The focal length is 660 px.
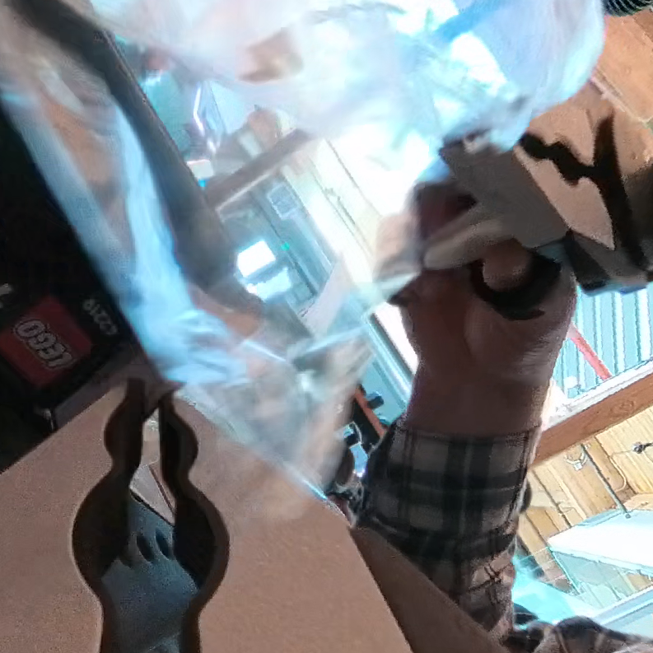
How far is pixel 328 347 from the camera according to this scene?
0.442 feet

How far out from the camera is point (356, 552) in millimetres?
89

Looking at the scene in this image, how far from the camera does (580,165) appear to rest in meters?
0.322

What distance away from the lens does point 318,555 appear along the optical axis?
8.8 centimetres

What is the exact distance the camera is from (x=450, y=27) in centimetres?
16.7

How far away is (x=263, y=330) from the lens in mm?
128

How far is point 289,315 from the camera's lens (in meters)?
0.132

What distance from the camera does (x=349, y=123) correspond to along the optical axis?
0.479ft

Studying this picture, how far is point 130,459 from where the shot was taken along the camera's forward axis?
0.369 feet
